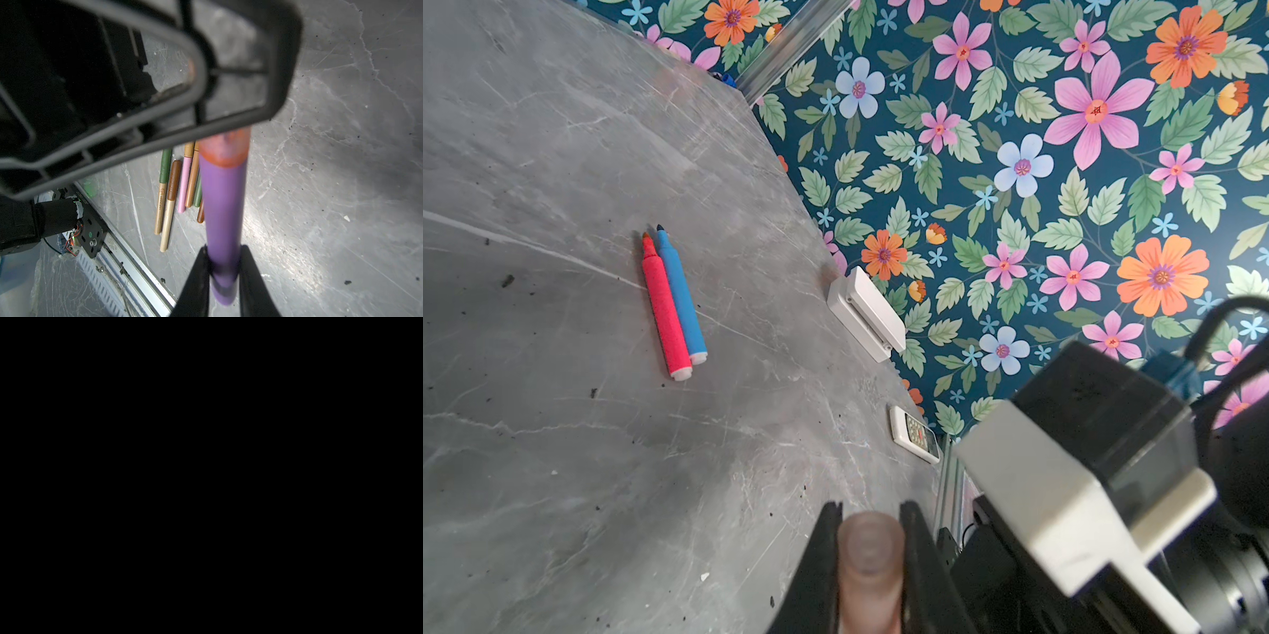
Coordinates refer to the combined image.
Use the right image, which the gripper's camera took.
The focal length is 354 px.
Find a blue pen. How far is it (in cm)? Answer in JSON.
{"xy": [680, 296], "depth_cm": 29.2}
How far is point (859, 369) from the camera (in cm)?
53.2
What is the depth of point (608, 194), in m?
0.29
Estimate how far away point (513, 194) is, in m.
0.23
